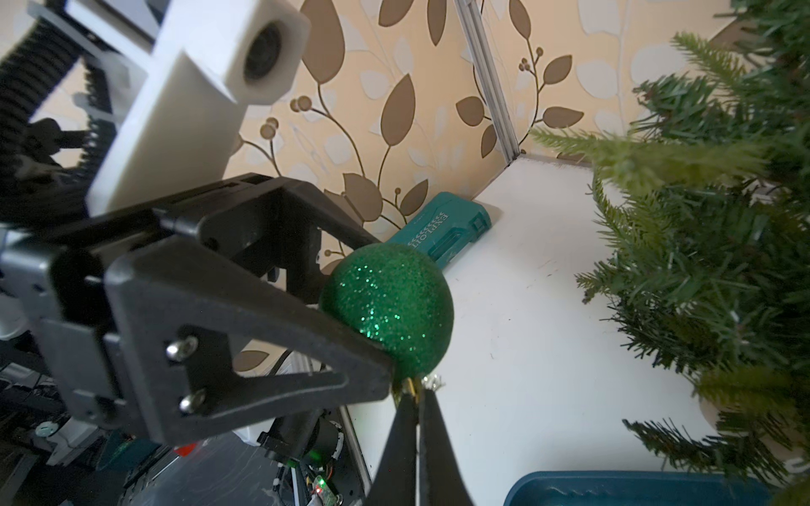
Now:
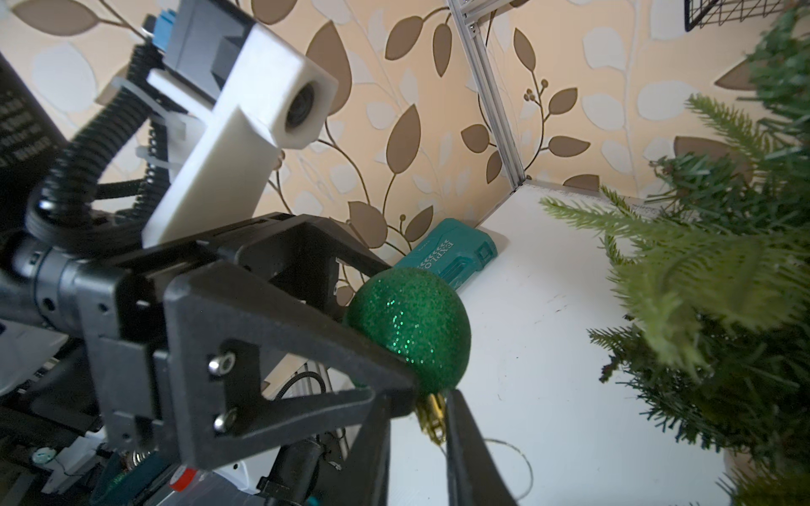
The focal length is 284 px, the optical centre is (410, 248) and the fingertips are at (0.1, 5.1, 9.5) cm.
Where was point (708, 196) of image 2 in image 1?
[686, 118]
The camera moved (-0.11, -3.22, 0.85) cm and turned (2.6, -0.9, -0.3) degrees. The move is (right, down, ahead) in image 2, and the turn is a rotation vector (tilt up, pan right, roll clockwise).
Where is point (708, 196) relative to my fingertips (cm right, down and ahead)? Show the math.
Match in image 1: (686, 118)
Lens distortion: small, but non-square pixels can throw off triangulation
Depth by eye ≈ 14.0 cm
Right of the camera ≈ 14.8 cm
Down from the camera ≈ -2.4 cm
From the fingertips = (right, down, depth) - fingertips = (14.8, -2.4, 14.0) - (0.1, 5.1, 9.5) = (14.7, -7.5, 4.5) cm
Between the fingers? no
